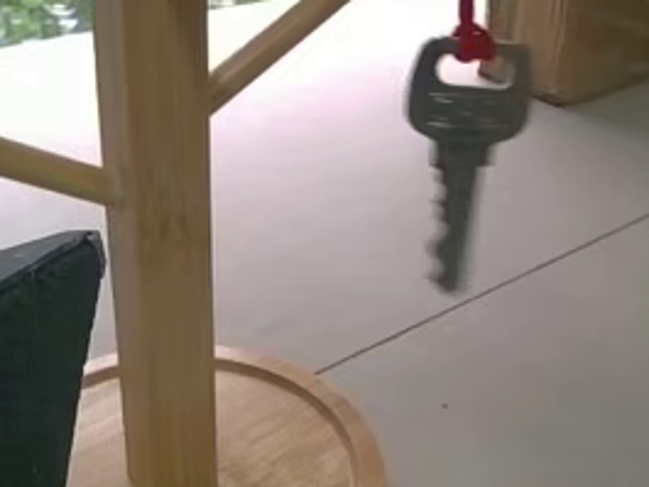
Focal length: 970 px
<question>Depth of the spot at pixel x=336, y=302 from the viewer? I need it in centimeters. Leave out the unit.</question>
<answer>39.3</answer>
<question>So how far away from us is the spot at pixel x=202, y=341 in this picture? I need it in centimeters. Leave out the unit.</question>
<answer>26.7</answer>
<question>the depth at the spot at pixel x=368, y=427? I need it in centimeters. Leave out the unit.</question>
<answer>30.4</answer>
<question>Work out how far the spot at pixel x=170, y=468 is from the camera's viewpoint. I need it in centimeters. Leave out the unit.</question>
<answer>27.2</answer>
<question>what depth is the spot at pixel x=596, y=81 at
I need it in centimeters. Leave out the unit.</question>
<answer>62.3</answer>
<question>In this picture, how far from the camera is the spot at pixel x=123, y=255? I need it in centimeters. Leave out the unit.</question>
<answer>24.5</answer>
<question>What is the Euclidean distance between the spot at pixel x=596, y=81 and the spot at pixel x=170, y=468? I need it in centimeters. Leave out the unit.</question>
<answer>44.7</answer>
